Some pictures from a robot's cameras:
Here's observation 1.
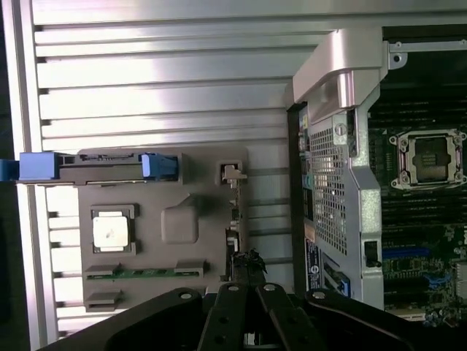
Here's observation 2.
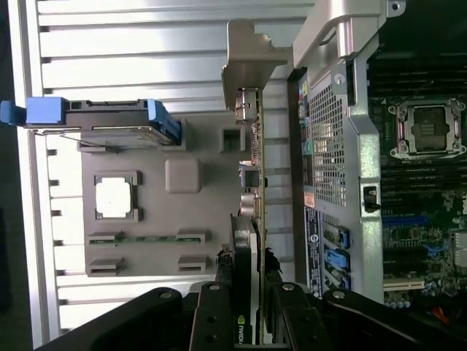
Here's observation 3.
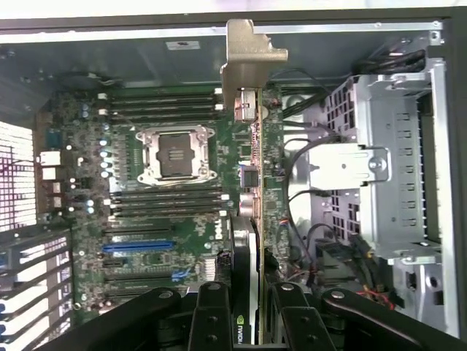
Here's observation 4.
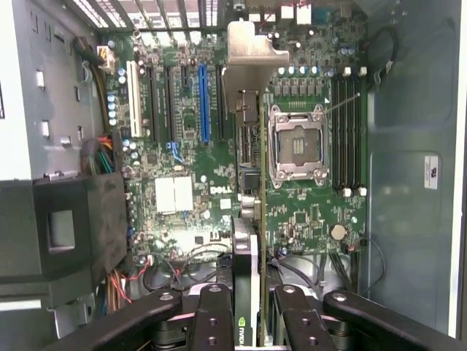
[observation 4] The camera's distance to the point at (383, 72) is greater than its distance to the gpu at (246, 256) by 8.0in.
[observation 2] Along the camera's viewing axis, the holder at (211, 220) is 15.0in out.
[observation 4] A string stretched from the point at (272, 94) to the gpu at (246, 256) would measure 10.6in.
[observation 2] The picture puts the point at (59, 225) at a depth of 14.9in.
